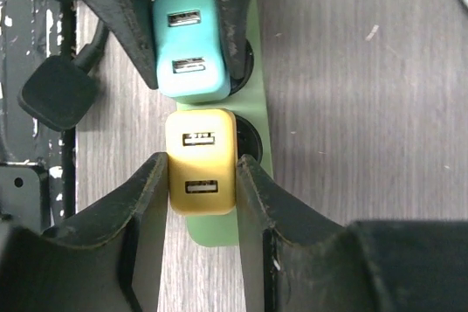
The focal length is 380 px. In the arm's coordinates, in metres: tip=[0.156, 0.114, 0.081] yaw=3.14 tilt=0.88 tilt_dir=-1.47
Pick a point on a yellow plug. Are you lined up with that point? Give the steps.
Yellow plug: pixel (201, 129)
Spot straight below the gripper: (200, 162)
Error right in the picture ~ 0.002 m
Error up in the picture ~ 0.013 m
Picture right, in the arm's axes = (cos(yaw), sin(yaw)) = (cos(3.14), sin(3.14)) = (-1.000, 0.002)
Picture up, in the arm's axes = (-sin(yaw), cos(yaw)) = (-0.002, -1.000)
Move = error right * picture right + error up * picture up = 0.002 * (-1.000, 0.002) + 0.013 * (-0.002, -1.000) = (-0.002, -0.013) m
Goal = tip + move = (0.156, 0.114) + (-0.002, -0.013) = (0.154, 0.101) m
Distance to move = sqrt((-0.002)**2 + (-0.013)**2) = 0.013 m
Lined up (within 0.02 m)? 0.013 < 0.02, so yes
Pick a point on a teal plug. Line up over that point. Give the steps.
Teal plug: pixel (193, 79)
Spot straight below the gripper: (200, 162)
Error right in the picture ~ -0.001 m
Error up in the picture ~ 0.032 m
Picture right, in the arm's axes = (cos(yaw), sin(yaw)) = (cos(3.14), sin(3.14)) = (-1.000, 0.002)
Picture up, in the arm's axes = (-sin(yaw), cos(yaw)) = (-0.002, -1.000)
Move = error right * picture right + error up * picture up = -0.001 * (-1.000, 0.002) + 0.032 * (-0.002, -1.000) = (0.001, -0.032) m
Goal = tip + move = (0.156, 0.114) + (0.001, -0.032) = (0.157, 0.082) m
Distance to move = sqrt(0.001**2 + (-0.032)**2) = 0.032 m
Lined up before moving (within 0.02 m)? 0.032 >= 0.02, so no
